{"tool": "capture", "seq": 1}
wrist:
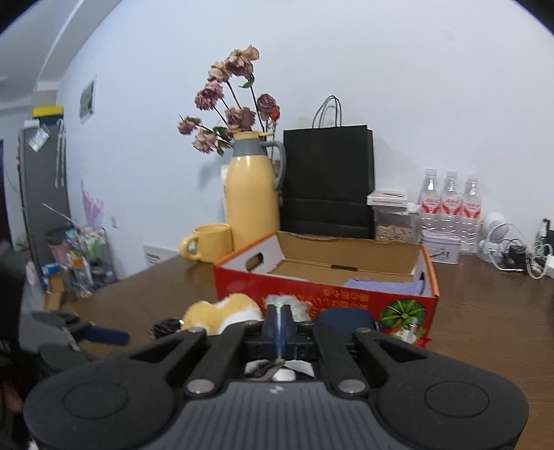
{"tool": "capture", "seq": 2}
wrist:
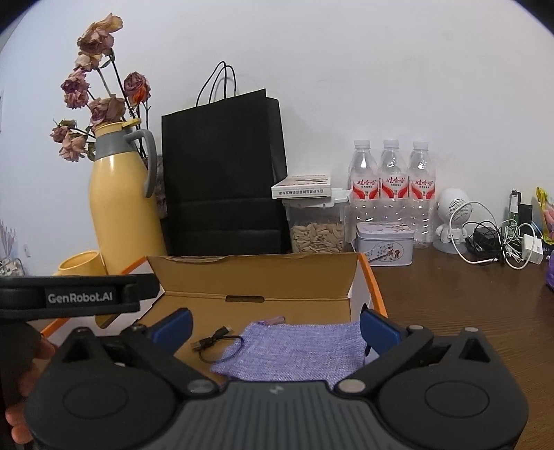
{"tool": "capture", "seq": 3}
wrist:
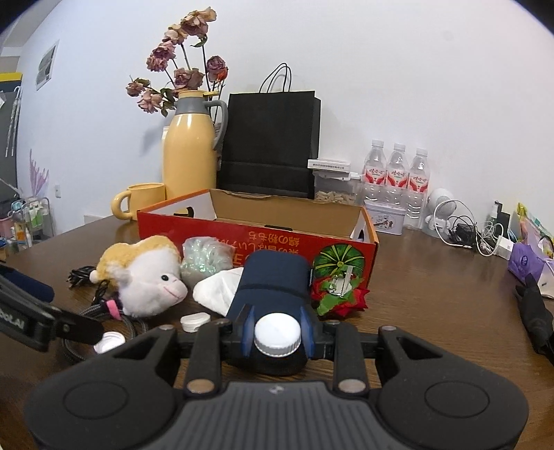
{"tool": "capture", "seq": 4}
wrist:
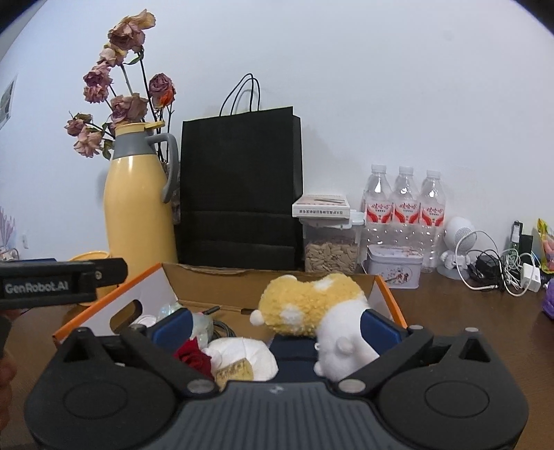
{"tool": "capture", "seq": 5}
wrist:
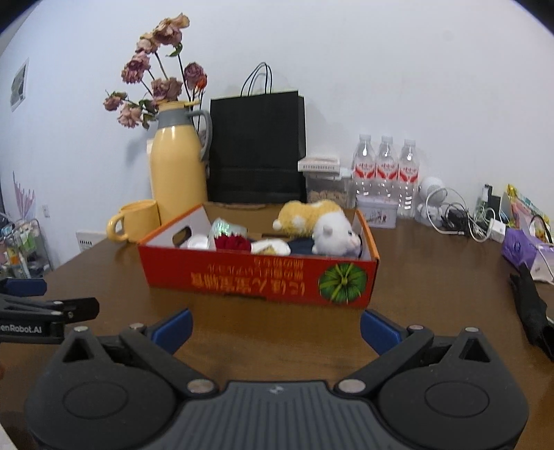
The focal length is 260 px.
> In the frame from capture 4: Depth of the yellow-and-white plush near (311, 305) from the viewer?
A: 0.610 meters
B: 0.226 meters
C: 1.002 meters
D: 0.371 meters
B
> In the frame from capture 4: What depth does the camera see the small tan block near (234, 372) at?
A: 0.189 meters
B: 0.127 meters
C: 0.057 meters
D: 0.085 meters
A
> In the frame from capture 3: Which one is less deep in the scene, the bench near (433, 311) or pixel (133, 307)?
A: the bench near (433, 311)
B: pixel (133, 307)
B
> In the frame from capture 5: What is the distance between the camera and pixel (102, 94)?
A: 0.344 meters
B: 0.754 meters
B
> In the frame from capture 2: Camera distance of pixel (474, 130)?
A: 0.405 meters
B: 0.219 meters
A
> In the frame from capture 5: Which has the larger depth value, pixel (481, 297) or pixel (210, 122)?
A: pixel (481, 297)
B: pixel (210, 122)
B
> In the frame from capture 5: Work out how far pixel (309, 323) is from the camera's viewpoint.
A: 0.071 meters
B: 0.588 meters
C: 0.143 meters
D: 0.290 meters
D
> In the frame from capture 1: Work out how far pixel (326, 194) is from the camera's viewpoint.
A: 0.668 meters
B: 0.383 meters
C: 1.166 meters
A
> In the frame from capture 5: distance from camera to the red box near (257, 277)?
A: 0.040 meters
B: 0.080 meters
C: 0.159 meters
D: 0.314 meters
D
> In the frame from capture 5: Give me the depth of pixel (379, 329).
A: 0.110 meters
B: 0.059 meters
A
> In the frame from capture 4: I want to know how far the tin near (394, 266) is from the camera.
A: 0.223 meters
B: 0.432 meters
B
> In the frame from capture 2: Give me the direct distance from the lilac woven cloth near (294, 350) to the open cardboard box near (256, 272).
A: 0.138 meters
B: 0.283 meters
A
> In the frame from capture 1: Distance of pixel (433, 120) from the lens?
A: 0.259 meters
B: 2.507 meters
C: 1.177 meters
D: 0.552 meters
D
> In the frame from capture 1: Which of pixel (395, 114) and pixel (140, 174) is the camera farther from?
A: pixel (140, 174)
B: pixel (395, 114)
A
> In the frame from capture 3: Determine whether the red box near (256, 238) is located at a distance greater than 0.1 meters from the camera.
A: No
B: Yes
B
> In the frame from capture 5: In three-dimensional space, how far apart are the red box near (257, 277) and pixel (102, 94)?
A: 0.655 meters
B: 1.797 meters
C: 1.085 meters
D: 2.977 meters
C
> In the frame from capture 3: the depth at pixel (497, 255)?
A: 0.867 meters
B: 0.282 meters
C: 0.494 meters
C
